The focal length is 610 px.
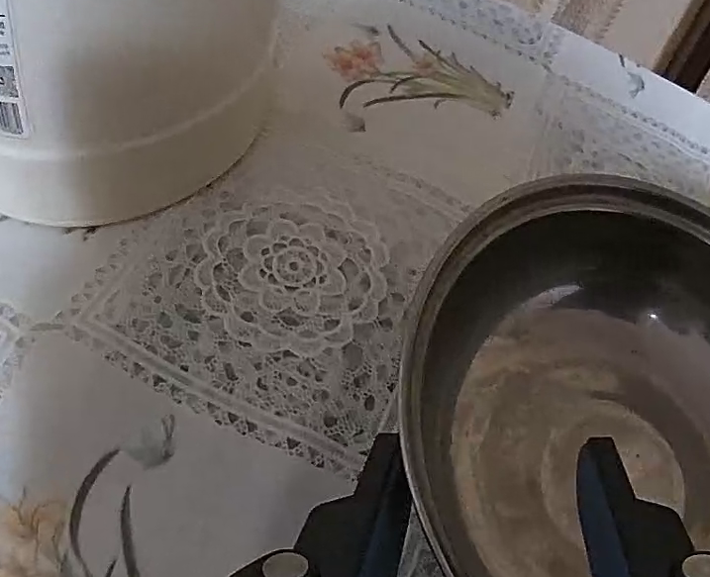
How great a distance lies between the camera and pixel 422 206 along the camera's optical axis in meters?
0.200

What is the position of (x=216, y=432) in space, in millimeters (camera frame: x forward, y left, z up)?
(147, 35, -35)

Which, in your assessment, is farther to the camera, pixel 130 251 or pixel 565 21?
pixel 565 21

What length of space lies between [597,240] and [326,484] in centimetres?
9.7

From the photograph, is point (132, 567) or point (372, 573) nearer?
point (372, 573)

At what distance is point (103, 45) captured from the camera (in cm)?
12.8

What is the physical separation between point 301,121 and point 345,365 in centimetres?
9.5

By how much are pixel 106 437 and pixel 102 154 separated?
0.073 meters

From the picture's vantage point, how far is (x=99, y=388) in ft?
0.478

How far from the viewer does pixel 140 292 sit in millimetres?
163

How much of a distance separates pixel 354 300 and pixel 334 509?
87mm

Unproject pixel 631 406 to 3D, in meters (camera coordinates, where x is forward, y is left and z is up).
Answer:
(0.160, -0.078, -0.034)

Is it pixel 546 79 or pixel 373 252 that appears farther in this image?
pixel 546 79

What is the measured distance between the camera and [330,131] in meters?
0.212

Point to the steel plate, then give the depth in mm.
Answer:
(647,464), 153 mm

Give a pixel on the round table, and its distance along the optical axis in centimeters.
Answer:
[250,256], 17.6 centimeters

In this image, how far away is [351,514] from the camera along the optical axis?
9.4cm

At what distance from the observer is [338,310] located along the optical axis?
6.80 inches

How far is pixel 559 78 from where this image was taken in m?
0.259
